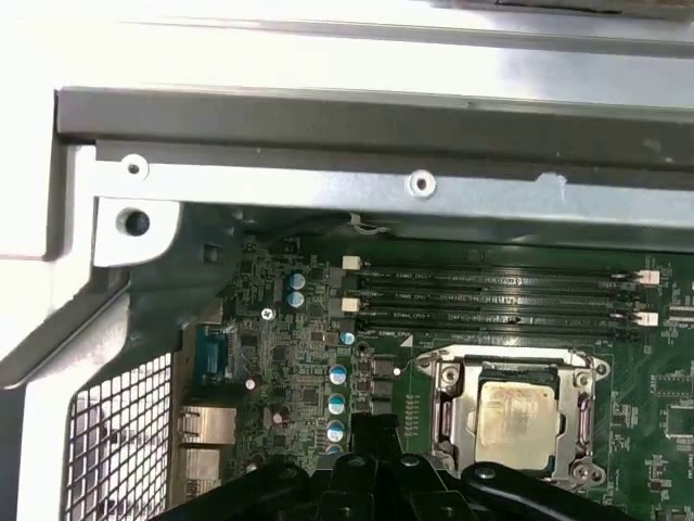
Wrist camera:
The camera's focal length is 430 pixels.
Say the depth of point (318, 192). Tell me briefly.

I'd estimate 0.075 meters.

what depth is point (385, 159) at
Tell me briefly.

It's roughly 0.075 meters from the lens.

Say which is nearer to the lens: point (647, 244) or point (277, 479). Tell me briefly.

Point (277, 479) is closer to the camera.

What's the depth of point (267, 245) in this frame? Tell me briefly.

The camera is 0.222 meters from point (267, 245).

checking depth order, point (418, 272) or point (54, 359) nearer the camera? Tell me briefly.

I'd say point (54, 359).

